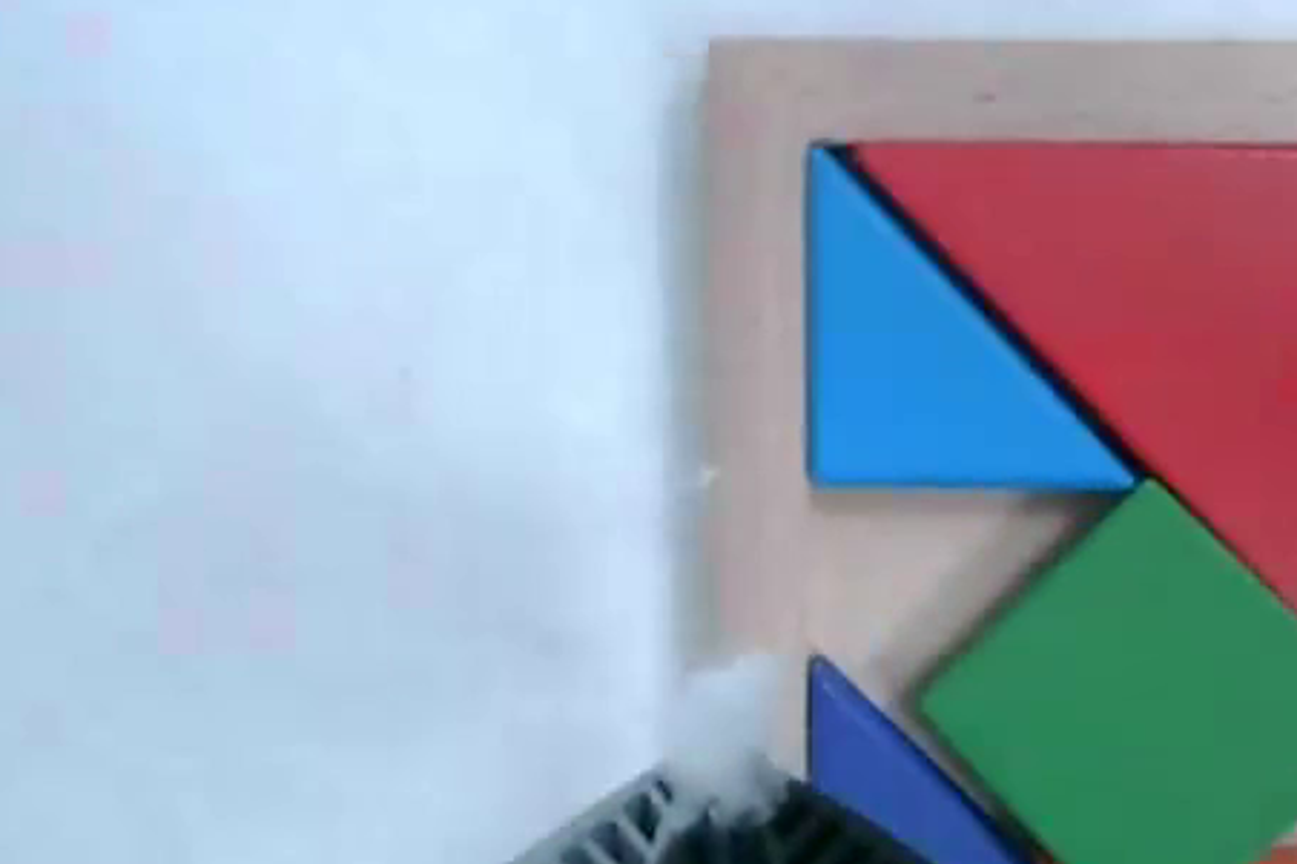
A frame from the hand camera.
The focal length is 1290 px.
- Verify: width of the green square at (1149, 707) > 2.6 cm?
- yes
